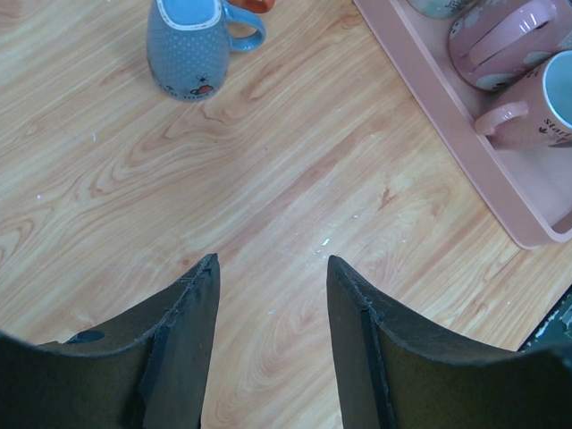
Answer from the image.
Question: How far must the end effector move forward until its tips are level with the pink patterned mug at x=509, y=33 in cm? Digits only.
Answer: 20.3

Question: If the end effector travels 9.8 centimetres straight along where it's pointed, does it stop short of the small pink mug at x=570, y=89?
Answer: yes

Question: Does the end effector need a leftward or rightward shift to align with the small pink mug at x=570, y=89?
Answer: right

Question: How far should the hand move laterally to line up with the pink patterned mug at x=509, y=33 in cm?
Answer: right: 17.3

